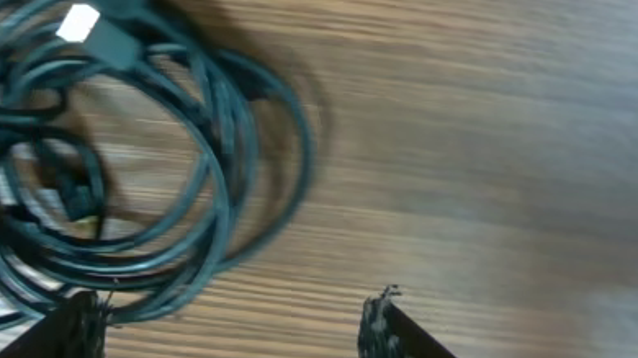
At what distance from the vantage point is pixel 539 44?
0.235 m

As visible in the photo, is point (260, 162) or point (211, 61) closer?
point (211, 61)

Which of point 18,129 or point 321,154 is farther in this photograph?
point 321,154

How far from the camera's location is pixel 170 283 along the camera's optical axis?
233 millimetres

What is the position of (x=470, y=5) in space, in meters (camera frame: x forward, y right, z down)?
(0.224, 0.061, -0.072)

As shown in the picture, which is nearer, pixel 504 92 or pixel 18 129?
pixel 18 129

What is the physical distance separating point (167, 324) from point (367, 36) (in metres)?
0.179

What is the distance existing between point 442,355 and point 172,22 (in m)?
0.154

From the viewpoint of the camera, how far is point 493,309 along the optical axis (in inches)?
11.75

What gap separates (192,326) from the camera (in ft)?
0.927

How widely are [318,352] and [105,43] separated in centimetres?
20.2

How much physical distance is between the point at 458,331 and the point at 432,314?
0.019 meters

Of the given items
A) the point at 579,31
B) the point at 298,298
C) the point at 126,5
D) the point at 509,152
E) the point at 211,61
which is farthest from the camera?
the point at 298,298

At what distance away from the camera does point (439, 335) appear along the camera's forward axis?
0.303 m

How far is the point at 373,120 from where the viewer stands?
0.792 ft

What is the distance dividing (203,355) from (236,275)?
0.057 metres

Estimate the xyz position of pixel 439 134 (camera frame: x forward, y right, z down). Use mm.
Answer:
(249, 53, -20)

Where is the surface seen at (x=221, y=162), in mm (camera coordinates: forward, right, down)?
(213, -40, -7)

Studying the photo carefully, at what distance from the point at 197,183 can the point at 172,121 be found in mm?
31

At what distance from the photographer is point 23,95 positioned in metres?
0.201

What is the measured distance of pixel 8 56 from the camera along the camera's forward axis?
7.77 inches

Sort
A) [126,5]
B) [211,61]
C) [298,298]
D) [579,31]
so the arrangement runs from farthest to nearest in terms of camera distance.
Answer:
[298,298]
[579,31]
[211,61]
[126,5]

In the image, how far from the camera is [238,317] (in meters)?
0.283
